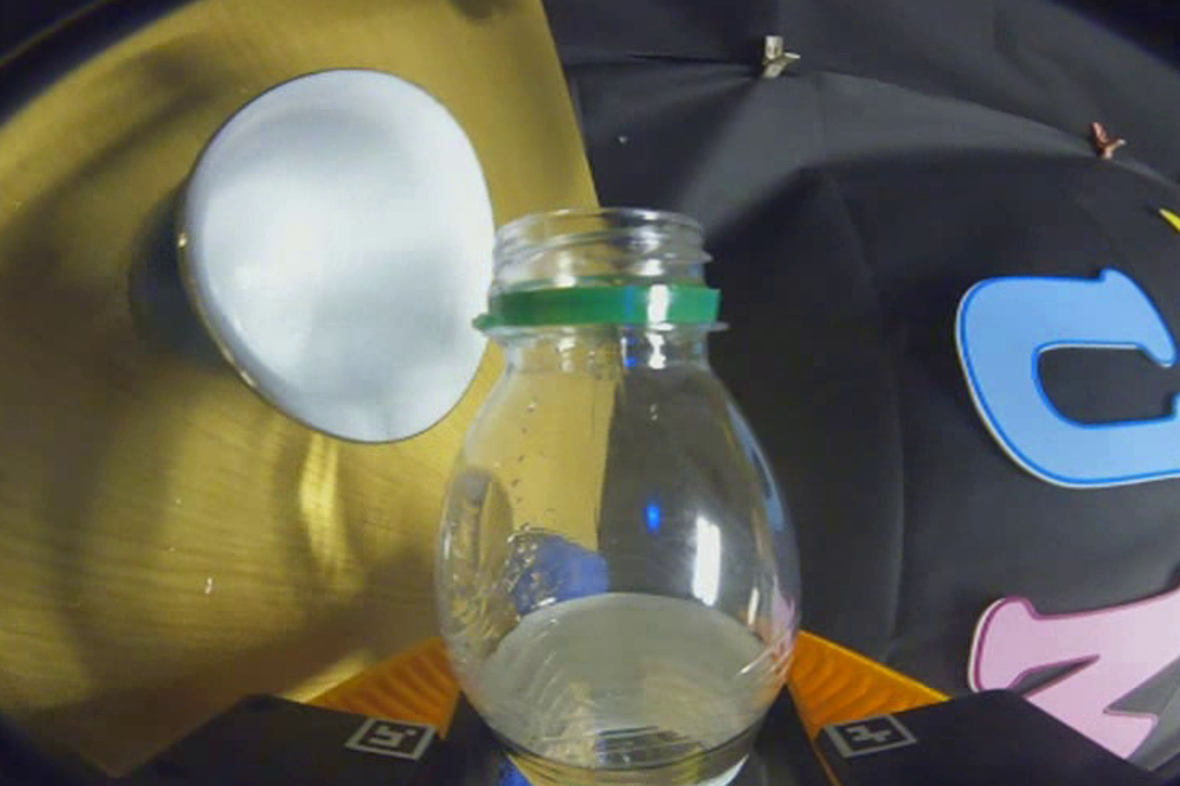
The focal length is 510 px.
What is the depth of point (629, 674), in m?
0.073
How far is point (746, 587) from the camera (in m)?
0.076
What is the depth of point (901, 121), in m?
0.337
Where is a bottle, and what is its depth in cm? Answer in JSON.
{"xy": [616, 564], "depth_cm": 7.2}
